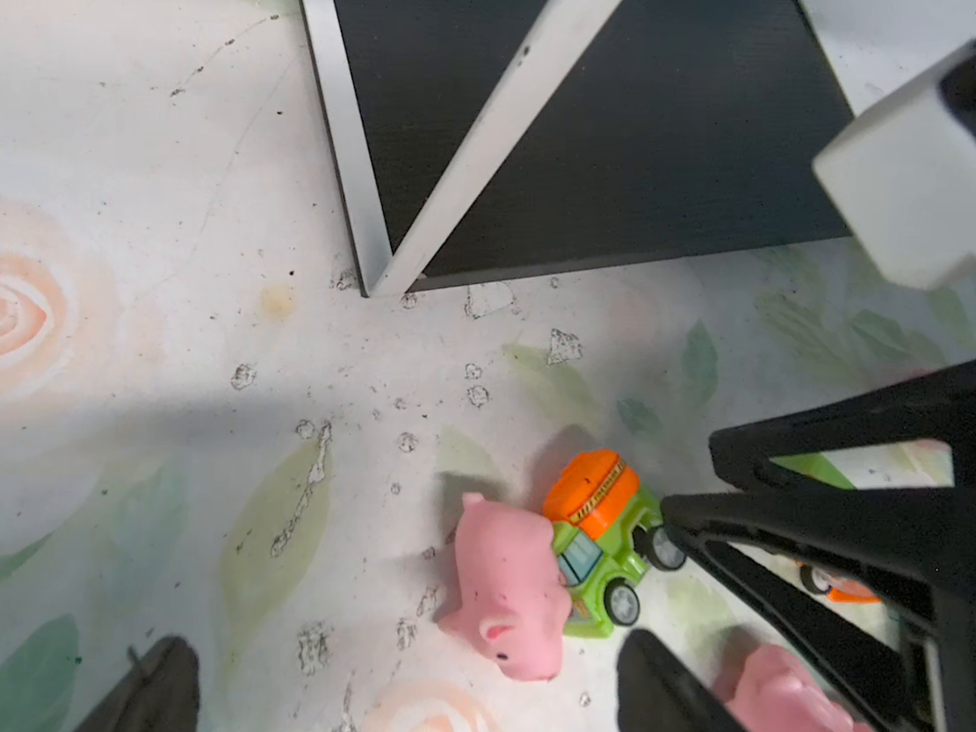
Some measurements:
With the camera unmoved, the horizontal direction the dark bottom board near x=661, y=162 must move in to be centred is left.
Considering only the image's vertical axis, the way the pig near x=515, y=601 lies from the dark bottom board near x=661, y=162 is down.
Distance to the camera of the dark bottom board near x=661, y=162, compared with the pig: farther.
